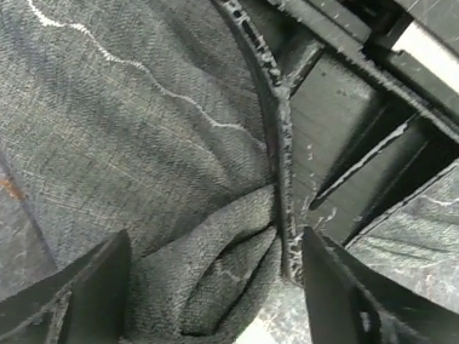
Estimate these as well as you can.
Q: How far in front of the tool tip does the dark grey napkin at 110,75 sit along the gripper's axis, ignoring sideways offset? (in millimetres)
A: The approach depth from the fingertips to the dark grey napkin at 110,75 is about 57 millimetres.
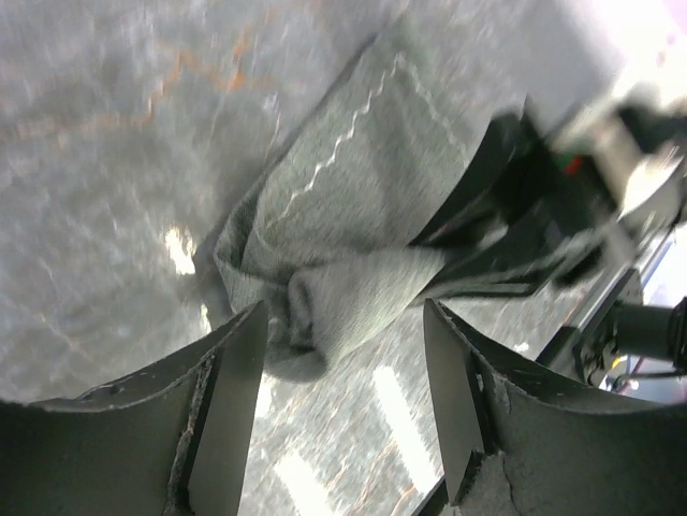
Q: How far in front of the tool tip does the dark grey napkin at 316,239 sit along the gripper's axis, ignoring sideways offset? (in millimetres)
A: The approach depth from the fingertips to the dark grey napkin at 316,239 is about 77 millimetres.
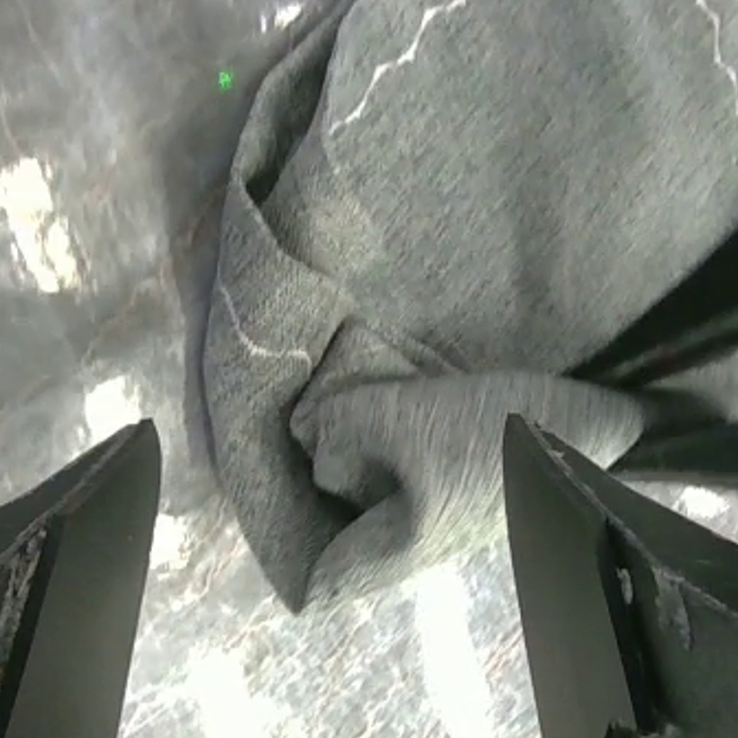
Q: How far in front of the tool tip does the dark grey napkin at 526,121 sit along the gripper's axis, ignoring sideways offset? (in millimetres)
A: The approach depth from the fingertips to the dark grey napkin at 526,121 is about 122 millimetres.
